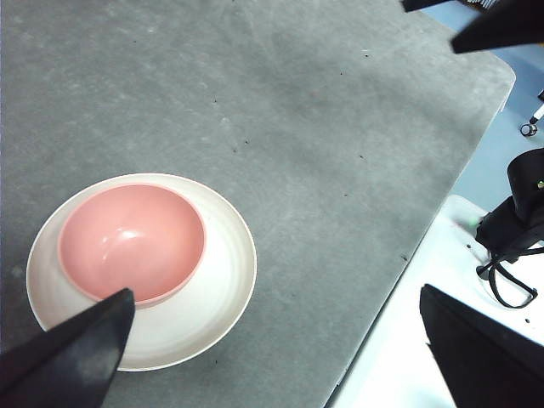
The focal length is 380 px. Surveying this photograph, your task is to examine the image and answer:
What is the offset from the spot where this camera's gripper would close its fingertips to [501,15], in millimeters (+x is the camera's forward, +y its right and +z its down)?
(80, 117, -129)

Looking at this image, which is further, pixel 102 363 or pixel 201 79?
pixel 201 79

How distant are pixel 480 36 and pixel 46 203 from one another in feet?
1.327

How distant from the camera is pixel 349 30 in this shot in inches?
29.57

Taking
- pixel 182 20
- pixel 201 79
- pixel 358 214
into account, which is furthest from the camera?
pixel 182 20

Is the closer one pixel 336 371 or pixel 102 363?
pixel 102 363

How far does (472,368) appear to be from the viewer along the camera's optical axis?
94mm

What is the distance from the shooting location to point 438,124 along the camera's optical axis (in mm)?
644

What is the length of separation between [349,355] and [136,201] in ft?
0.848

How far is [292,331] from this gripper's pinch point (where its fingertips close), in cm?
27.7

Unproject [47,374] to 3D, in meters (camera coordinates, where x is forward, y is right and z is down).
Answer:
(0.083, -0.050, 0.037)

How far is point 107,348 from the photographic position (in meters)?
0.106

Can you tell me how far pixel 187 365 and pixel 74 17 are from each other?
1.721 feet

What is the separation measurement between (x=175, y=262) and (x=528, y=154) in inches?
16.72

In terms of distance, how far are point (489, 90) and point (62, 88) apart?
2.397ft

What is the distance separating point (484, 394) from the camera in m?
0.090

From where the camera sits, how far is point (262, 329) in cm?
37.7

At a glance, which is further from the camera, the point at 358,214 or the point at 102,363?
the point at 358,214

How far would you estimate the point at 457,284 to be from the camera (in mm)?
466

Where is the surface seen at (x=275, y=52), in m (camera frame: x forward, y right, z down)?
(0.648, -0.004, -0.255)

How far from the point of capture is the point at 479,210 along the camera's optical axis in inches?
21.68

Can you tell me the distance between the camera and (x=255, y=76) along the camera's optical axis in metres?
0.596

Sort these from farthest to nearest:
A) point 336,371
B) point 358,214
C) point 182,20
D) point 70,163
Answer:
point 182,20 > point 358,214 > point 70,163 > point 336,371

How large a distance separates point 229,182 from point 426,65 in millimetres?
503

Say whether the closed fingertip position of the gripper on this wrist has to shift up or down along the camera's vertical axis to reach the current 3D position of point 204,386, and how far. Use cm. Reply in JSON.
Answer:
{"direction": "down", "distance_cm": 12.8}

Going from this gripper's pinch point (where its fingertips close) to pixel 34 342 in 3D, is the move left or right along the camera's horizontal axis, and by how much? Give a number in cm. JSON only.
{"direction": "left", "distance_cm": 5.7}

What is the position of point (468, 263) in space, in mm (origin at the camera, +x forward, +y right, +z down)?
(489, 240, 75)
